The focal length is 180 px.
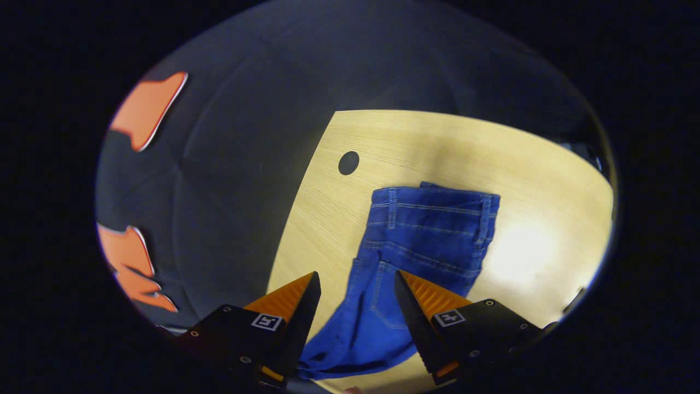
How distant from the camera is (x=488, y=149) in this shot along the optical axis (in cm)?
23.4

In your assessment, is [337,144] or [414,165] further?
[337,144]

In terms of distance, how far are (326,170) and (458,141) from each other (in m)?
0.344

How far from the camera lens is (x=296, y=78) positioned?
1.020 feet

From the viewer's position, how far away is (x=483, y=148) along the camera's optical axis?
240mm

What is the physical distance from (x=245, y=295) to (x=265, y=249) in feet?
0.773

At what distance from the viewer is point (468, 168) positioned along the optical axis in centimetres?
25.6

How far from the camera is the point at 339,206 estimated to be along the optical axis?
428 millimetres

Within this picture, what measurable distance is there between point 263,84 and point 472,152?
18.05 inches

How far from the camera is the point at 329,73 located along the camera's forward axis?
0.353 m

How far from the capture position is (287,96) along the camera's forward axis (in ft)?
1.106

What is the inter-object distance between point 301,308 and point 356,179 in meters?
0.352

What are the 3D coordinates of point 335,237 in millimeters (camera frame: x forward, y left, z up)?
(417, 38, -100)

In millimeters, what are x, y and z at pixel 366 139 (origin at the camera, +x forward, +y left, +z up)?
(416, -39, 178)

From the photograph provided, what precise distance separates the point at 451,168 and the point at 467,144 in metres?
0.067

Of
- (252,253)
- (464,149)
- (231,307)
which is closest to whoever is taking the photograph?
(231,307)

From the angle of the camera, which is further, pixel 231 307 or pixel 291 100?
pixel 291 100

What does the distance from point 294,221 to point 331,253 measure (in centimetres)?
18.3

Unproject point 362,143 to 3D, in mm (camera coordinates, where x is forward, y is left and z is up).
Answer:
(422, -28, 166)

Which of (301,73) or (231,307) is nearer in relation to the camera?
(231,307)

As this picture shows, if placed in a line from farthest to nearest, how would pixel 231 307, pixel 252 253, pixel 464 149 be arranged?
pixel 252 253, pixel 464 149, pixel 231 307

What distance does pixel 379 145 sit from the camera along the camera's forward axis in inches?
15.34

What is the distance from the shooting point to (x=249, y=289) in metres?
0.463
